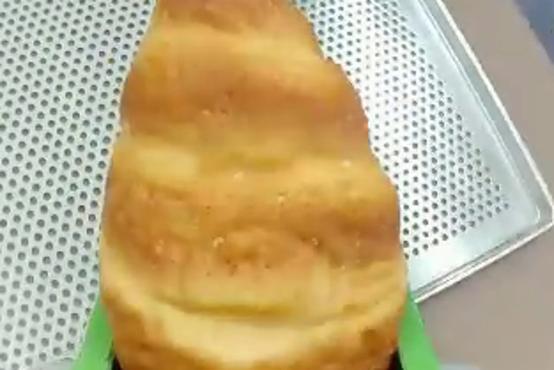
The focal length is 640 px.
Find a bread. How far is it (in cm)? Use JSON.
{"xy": [257, 280], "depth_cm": 10.3}
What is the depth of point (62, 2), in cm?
40.1
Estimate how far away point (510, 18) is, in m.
0.49
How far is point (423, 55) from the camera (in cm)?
44.8
